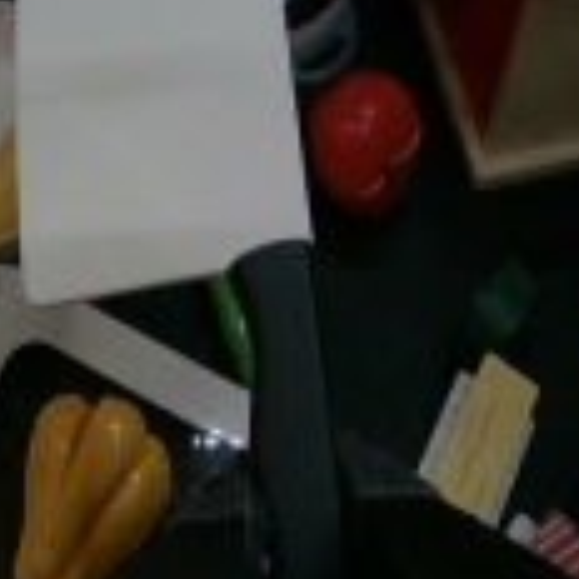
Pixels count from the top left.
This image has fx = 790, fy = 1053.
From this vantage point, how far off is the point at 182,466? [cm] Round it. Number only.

30

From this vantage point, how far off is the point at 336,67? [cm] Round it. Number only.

40

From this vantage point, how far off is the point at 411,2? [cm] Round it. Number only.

48

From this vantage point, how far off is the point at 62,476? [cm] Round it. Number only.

26

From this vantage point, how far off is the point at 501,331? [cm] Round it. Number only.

35

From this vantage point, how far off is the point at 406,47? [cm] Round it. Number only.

47

